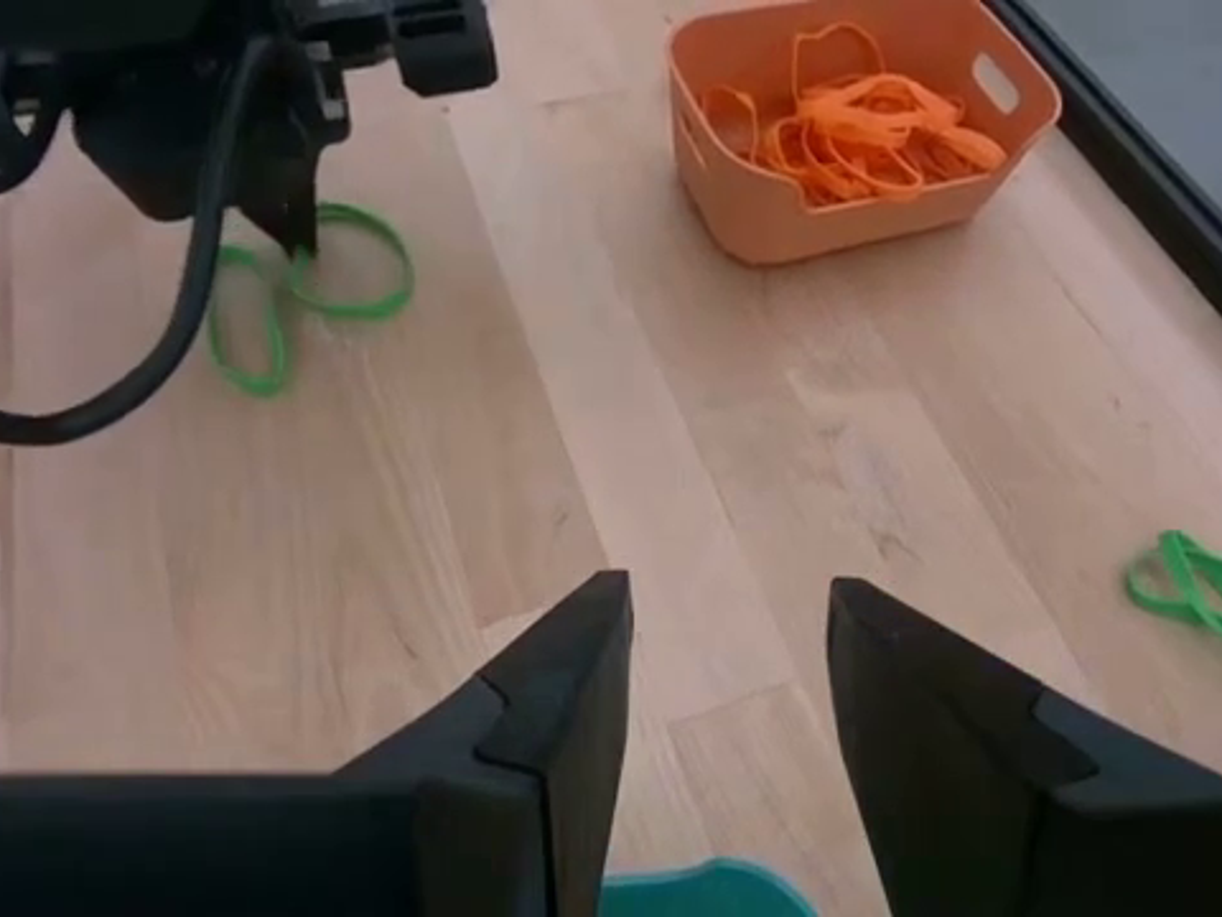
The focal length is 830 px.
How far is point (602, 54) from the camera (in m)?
0.427
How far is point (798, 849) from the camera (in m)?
0.246
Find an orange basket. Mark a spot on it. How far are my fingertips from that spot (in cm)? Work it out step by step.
Where the fingertips would meet: pixel (740, 604), depth ≈ 10.9 cm
Orange basket: pixel (945, 39), depth ≈ 38.0 cm
Forward = object depth − fingertip depth = 38.0 − 10.9 = 27.1 cm
Right of the fingertips ≈ 12.1 cm
Down from the fingertips ≈ -21.4 cm
Straight-line distance = √(forward² + right² + down²) = √(27.1² + 12.1² + (-21.4)²) = 36.6 cm
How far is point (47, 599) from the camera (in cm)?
26.6
